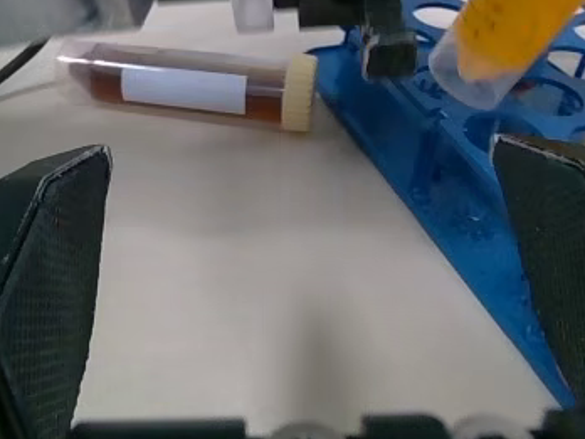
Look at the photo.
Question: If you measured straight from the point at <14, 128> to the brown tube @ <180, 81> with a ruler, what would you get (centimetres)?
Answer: 7.1 cm

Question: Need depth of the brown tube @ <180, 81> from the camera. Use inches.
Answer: 10.5 in

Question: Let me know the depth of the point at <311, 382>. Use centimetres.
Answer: 19.5 cm

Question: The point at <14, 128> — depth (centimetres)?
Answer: 26.4 cm

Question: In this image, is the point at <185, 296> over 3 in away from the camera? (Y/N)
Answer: Y

